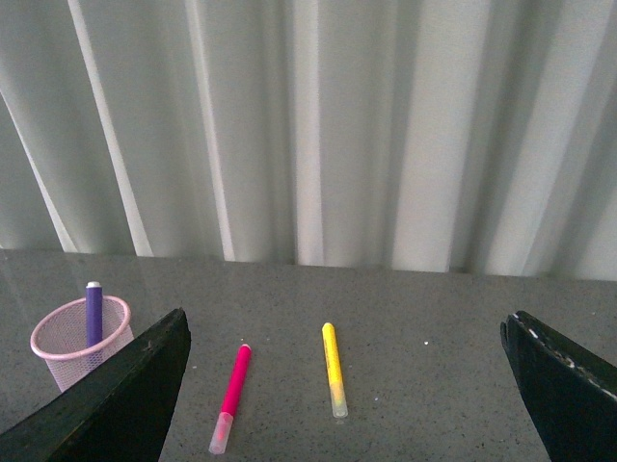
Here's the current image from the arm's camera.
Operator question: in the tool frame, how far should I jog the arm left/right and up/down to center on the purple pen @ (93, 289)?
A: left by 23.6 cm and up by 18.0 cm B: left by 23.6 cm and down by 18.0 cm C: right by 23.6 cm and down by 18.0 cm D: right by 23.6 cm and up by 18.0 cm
B
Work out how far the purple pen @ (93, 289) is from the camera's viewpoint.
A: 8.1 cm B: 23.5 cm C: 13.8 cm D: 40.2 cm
D
